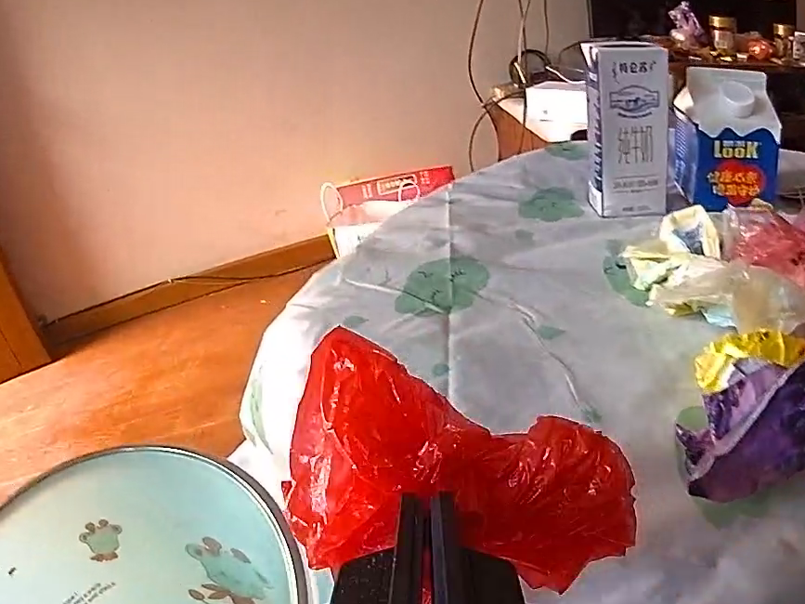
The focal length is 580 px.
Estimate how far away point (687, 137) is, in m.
0.39
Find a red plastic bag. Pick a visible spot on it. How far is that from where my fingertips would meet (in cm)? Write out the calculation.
Where the fingertips would meet: pixel (423, 519), depth ≈ 13.1 cm
Red plastic bag: pixel (544, 498), depth ≈ 13.0 cm
Ahead = object depth − fingertip depth = 13.0 − 13.1 = -0.1 cm
Right of the fingertips ≈ 2.8 cm
Down from the fingertips ≈ -0.5 cm
Straight-line distance = √(ahead² + right² + down²) = √((-0.1)² + 2.8² + (-0.5)²) = 2.8 cm
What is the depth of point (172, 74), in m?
1.33
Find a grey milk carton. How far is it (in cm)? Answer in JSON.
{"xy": [627, 74], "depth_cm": 33.9}
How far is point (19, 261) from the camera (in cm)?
145.9
